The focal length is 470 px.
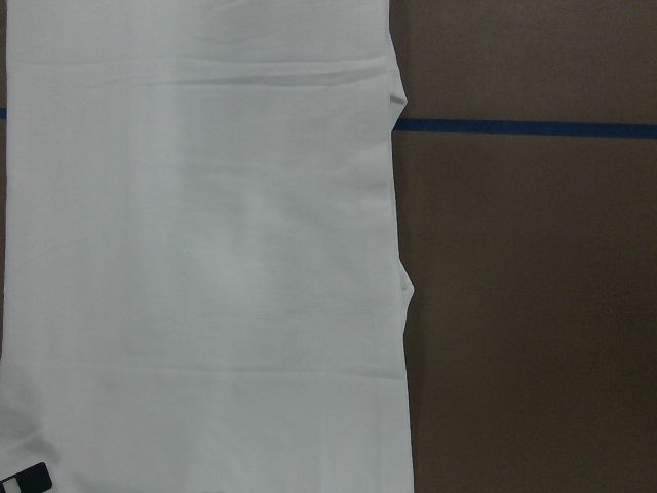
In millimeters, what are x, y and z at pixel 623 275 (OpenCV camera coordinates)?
(210, 22, 339)

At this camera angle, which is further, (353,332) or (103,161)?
(103,161)

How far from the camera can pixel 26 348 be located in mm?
400

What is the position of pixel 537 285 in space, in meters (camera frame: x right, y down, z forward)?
(0.152, 0.029, 0.347)

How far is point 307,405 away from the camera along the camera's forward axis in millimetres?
364

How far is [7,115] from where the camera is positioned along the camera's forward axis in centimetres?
41.6

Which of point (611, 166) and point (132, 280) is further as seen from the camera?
point (132, 280)

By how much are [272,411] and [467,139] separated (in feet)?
0.841

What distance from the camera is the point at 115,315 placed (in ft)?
1.280

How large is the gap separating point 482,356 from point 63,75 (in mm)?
416

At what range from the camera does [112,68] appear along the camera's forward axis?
0.401 metres

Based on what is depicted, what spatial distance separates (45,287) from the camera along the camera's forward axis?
1.315ft

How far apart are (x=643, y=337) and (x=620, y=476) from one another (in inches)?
3.90

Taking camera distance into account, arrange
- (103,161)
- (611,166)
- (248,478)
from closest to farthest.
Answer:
(611,166), (248,478), (103,161)

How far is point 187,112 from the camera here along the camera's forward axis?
390 mm

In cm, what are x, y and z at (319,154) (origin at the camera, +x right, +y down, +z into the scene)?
(-0.8, -7.1, 37.1)

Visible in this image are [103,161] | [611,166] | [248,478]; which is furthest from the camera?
[103,161]

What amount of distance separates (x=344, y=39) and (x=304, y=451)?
0.321m

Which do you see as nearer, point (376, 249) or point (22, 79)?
point (376, 249)

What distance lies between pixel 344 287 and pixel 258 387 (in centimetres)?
10.4

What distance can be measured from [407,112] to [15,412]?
0.410 m

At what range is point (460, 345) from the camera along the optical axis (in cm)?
35.3

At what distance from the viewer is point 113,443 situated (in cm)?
38.4
